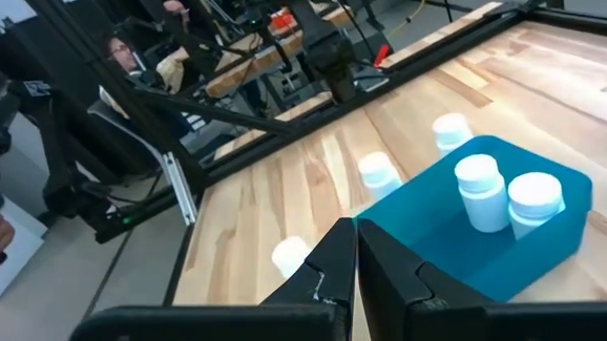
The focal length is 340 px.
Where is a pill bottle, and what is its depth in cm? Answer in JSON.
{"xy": [453, 132], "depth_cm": 37.3}
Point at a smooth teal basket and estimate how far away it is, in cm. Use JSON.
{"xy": [495, 262], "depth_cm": 24.0}
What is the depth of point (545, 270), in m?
0.278
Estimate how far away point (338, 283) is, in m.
0.065
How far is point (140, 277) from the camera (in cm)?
221.8
